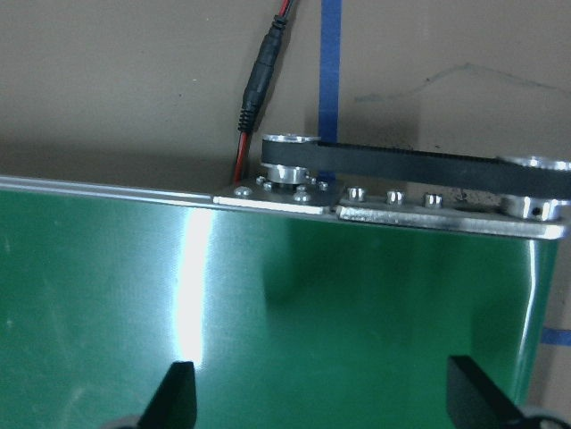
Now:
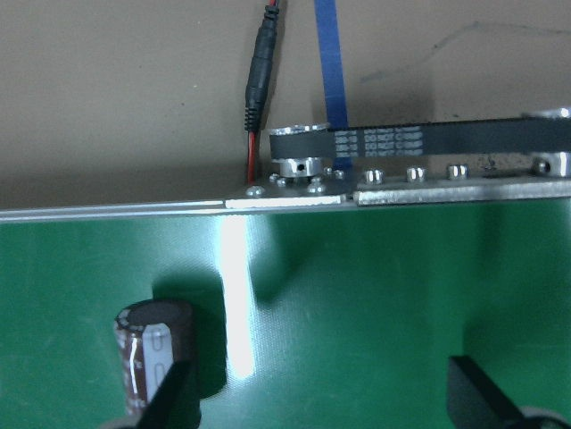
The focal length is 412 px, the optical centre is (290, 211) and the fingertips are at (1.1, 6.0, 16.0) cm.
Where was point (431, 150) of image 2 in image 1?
[411, 177]
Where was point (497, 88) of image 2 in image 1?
[477, 127]
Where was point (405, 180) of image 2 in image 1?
[384, 202]
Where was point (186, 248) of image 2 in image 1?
[167, 237]
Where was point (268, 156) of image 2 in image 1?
[258, 159]
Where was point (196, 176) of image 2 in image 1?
[183, 167]
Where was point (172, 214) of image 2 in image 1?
[159, 203]
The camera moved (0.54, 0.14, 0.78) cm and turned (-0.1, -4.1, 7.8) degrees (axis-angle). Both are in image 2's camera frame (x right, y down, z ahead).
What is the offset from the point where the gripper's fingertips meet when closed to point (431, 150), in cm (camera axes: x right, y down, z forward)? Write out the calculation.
In image 1: (411, 177)
Lens distortion: small
Without the rotation = (411, 177) rotated by (0.1, 4.1, -7.8) degrees = (438, 157)
Parallax in x = 438 - 431 = 7 px, too small to triangulate
Estimated depth ≈ 14.5 cm
Right of the camera = (x - centre x) * depth / focal length = (431 - 290) * 14.5 / 412 = 5.0 cm
Down from the camera = (y - centre y) * depth / focal length = (150 - 211) * 14.5 / 412 = -2.1 cm
Offset = (right, down, depth) - fingertips = (5.0, -2.1, 14.5) - (1.1, 6.0, 16.0) = (3.9, -8.1, -1.5) cm
Between the fingers? no
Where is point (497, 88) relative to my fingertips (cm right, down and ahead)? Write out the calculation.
In image 1: (477, 127)
Lens distortion: small
Without the rotation = (477, 127) rotated by (0.1, 4.1, -7.8) degrees = (500, 96)
Parallax in y = 96 - 88 = 8 px, too small to triangulate
Estimated depth ≈ 19.0 cm
Right of the camera = (x - centre x) * depth / focal length = (497 - 290) * 19.0 / 412 = 9.5 cm
Down from the camera = (y - centre y) * depth / focal length = (88 - 211) * 19.0 / 412 = -5.7 cm
Offset = (right, down, depth) - fingertips = (9.5, -5.7, 19.0) - (1.1, 6.0, 16.0) = (8.4, -11.7, 3.0) cm
Between the fingers? no
